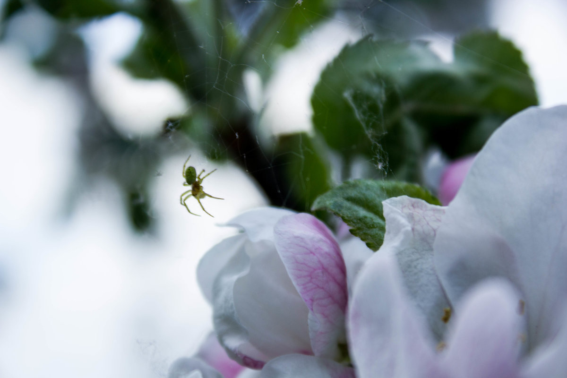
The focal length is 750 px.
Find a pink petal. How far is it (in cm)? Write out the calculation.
Pixel: (315, 277)
Opposite edges: (298, 213), (337, 355)
Size in pixels = sqrt((337 - 298)^2 + (355 - 213)^2) = 147 px
Actual size: about 2.0 cm
Depth = focal length * actual size / size in pixels = 750 * 2.0 / 147 = 10.2 cm
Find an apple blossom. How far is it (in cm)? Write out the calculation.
Pixel: (279, 287)
Opposite edges: (270, 359), (287, 211)
Size in pixels = sqrt((287 - 270)^2 + (359 - 211)^2) = 149 px
Actual size: about 2.1 cm
Depth = focal length * actual size / size in pixels = 750 * 2.1 / 149 = 10.6 cm
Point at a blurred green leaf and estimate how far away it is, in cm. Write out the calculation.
Pixel: (418, 98)
Opposite edges: (313, 116), (532, 81)
Size in pixels = sqrt((532 - 313)^2 + (116 - 81)^2) = 222 px
Actual size: about 5.0 cm
Depth = focal length * actual size / size in pixels = 750 * 5.0 / 222 = 16.9 cm
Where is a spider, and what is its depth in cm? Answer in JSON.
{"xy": [194, 186], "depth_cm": 12.1}
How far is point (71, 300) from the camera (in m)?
0.19
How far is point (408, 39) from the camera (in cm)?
16.3
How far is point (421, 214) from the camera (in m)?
0.10
